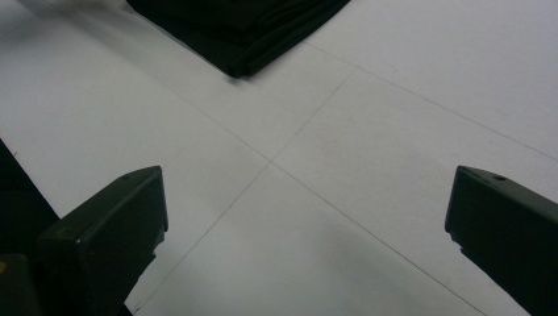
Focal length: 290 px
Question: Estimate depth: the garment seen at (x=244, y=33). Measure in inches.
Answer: 8.3in.

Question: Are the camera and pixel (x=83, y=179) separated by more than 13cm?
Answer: Yes.

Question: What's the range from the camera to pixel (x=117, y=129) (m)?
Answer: 0.201m.

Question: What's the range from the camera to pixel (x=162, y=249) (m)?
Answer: 0.156m.

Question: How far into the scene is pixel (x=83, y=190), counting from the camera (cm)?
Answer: 18.1cm.

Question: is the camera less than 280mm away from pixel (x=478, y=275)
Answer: Yes.

